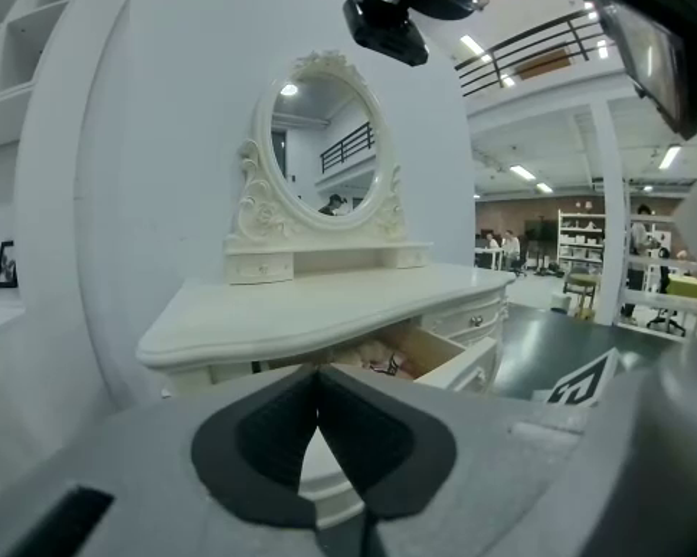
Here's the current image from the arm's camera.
Input: What's the camera's distance to the spot at pixel (468, 81)?
Output: Around 109.2 inches
Input: The spot at pixel (501, 284) closer than 60 inches to the lens? True or false?
Output: True
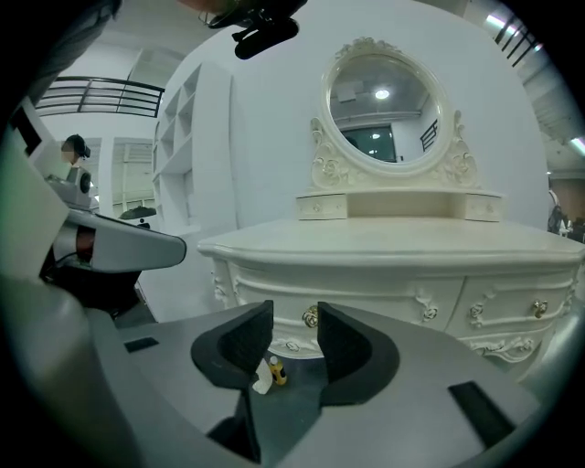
Input: What's the camera's distance to the spot at pixel (300, 164)?
Output: Around 22.8 inches
Input: The spot at pixel (267, 345) closer than 2 inches to the lens? True or false?
Output: False
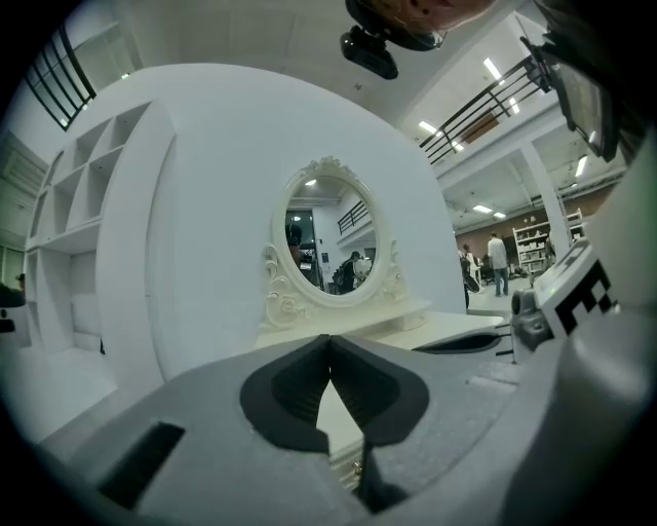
Input: What's the camera's distance to the spot at pixel (407, 130)?
Output: Around 138.0 inches
Input: The spot at pixel (285, 146) closer than 20 inches to the lens? True or false?
Output: False
